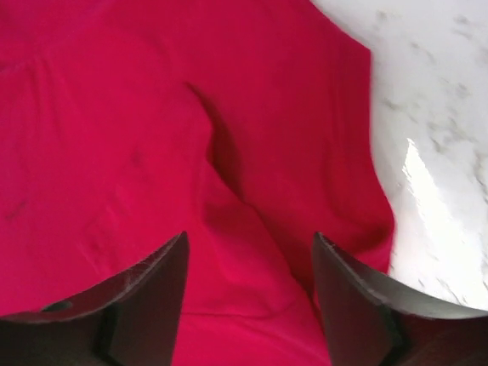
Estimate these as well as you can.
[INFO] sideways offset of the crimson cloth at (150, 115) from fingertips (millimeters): left 68
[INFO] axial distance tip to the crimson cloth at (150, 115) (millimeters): 109
